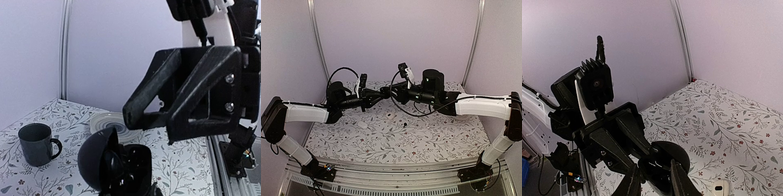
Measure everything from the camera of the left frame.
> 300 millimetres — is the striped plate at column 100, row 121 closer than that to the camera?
no
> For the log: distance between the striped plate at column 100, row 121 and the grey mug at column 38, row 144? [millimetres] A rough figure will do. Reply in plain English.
Estimated: 302 millimetres.
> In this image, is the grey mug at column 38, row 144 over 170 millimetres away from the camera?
yes
